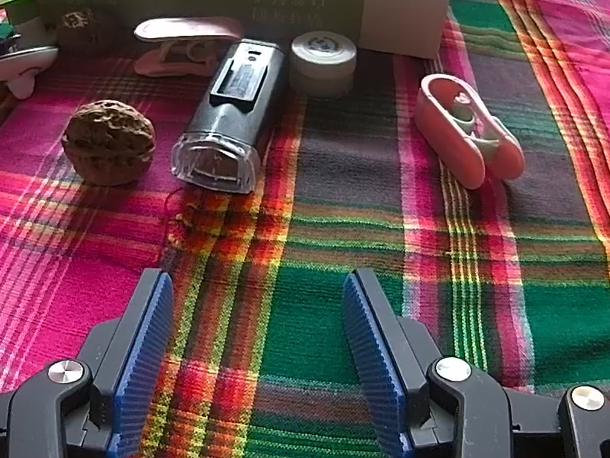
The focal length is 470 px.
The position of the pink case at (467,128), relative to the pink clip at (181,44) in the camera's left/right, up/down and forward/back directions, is 107 millimetres to the right, 37 millimetres down and 36 millimetres back.
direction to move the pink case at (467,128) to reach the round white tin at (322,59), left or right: left
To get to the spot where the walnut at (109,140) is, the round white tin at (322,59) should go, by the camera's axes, 73 millimetres to the left, 33 millimetres down and 33 millimetres back.
